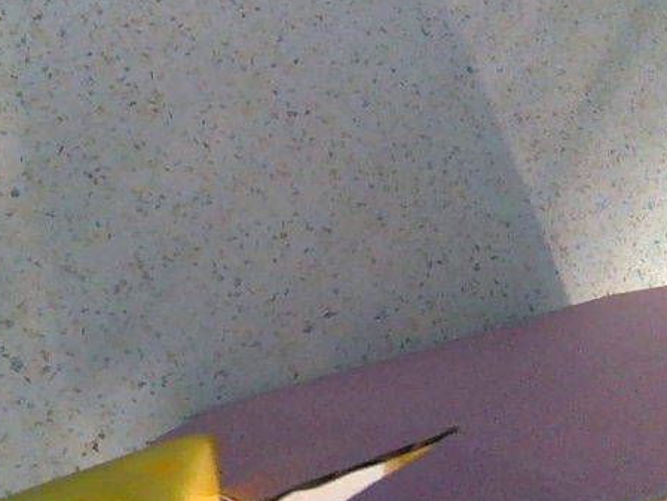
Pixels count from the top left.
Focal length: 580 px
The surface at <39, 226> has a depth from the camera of 20.6 cm.
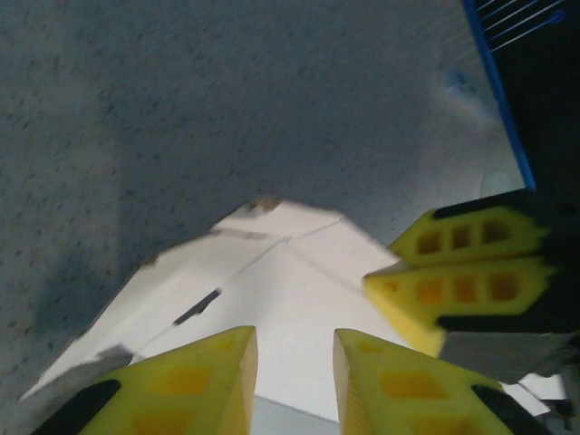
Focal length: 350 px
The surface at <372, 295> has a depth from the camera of 14.3 cm.
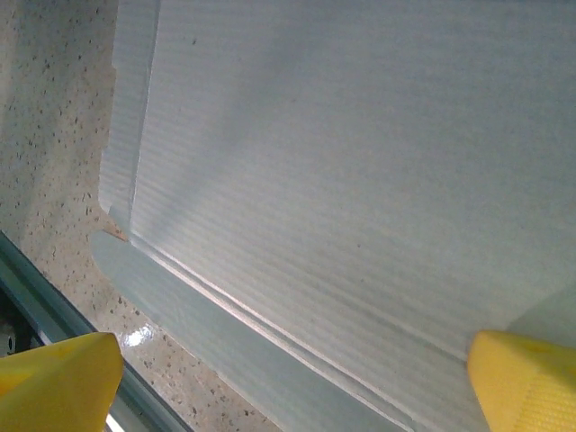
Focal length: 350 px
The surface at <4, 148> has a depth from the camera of 27.6 cm.
